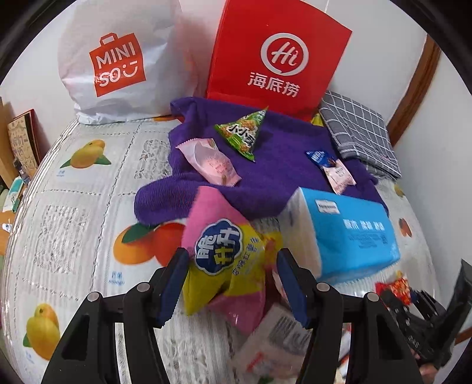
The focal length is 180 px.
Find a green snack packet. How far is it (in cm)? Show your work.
Position in the image: (239, 133)
Edge pixels: (218, 124), (258, 134)
Apparent span = sqrt((258 - 218)^2 + (134 - 124)^2) = 41 px
Actual span: about 5.5 cm
Depth = focal length * actual span / apparent span = 180 * 5.5 / 41 = 24.1 cm
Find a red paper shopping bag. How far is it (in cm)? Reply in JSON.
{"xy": [277, 52], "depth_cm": 21.2}
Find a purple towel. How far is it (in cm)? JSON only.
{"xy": [282, 167], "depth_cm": 25.9}
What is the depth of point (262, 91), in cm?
27.8
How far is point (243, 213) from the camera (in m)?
0.185
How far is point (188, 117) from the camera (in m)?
0.233
